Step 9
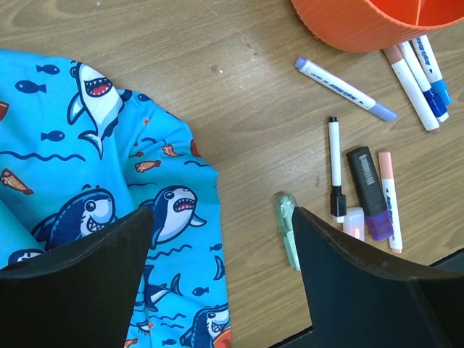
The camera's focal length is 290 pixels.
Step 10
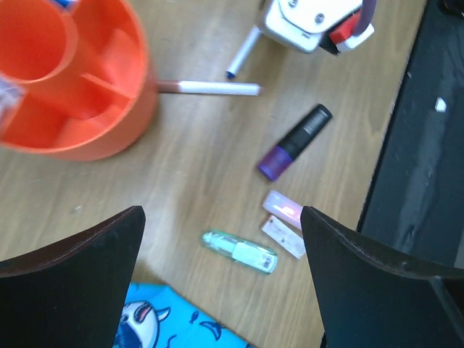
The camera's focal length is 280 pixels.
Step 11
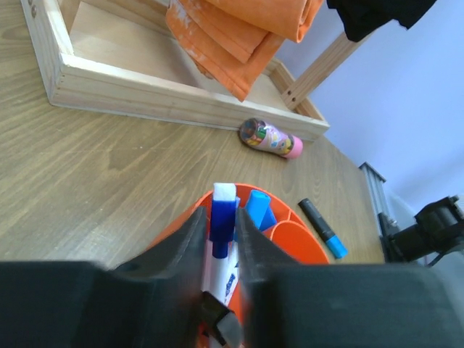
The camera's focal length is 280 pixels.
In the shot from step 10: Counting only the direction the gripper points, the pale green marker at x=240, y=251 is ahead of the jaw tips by 5 centimetres.
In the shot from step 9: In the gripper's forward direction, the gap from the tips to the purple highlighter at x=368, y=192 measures 10 centimetres.
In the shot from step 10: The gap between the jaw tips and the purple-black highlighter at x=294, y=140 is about 19 centimetres.
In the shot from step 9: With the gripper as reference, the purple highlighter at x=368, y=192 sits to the right.
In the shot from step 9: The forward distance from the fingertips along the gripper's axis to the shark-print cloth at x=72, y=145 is 8 centimetres.
